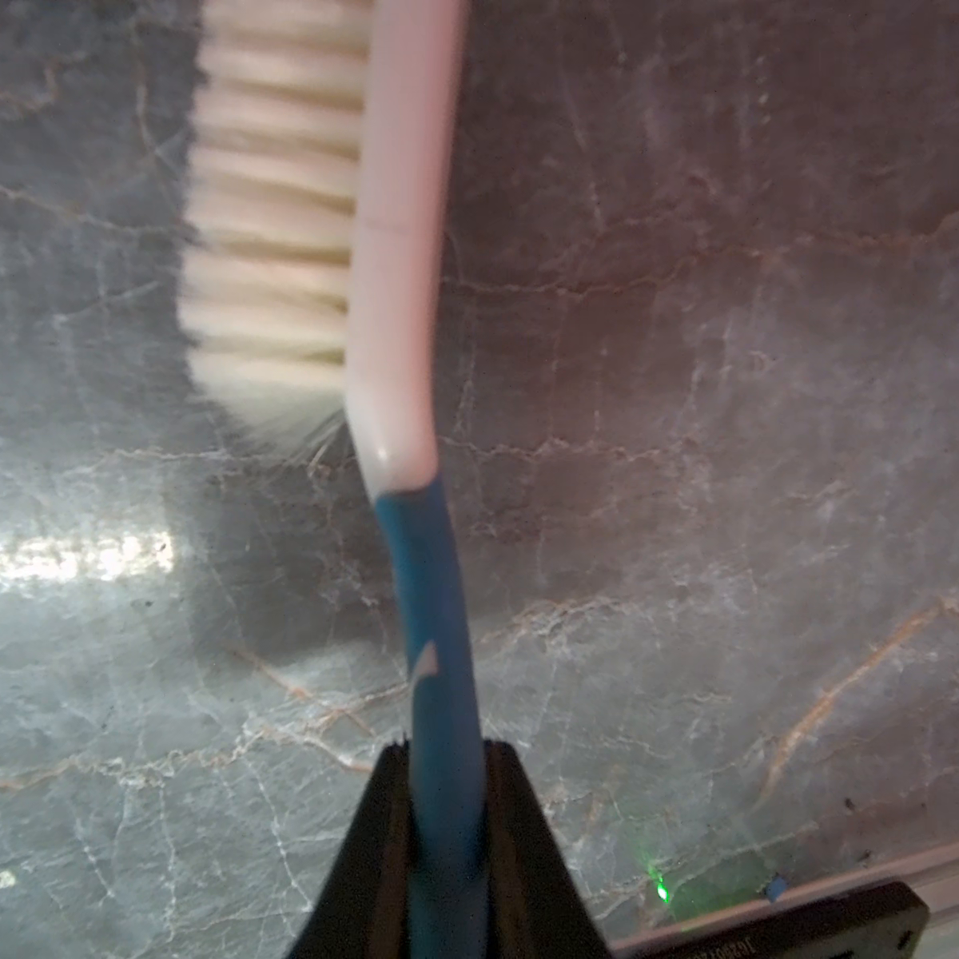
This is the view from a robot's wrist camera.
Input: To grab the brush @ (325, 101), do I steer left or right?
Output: left
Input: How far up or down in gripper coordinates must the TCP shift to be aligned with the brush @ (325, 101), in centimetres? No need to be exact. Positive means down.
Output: -10
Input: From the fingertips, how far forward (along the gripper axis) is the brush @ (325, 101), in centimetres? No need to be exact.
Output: 4
